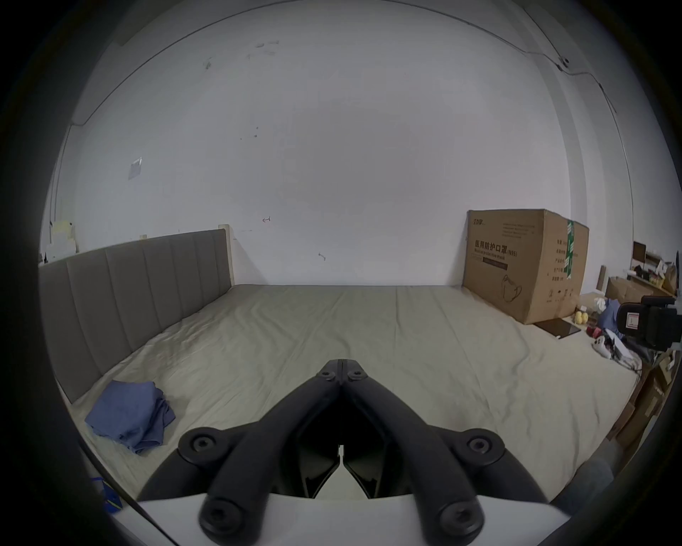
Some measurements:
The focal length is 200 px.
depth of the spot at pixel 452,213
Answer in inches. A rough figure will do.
43 in
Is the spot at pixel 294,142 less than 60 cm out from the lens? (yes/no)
no
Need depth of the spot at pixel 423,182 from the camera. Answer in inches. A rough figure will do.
42 in
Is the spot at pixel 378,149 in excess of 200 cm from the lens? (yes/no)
no
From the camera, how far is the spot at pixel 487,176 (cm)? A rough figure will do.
101 cm
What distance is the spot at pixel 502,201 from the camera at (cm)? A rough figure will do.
105 cm
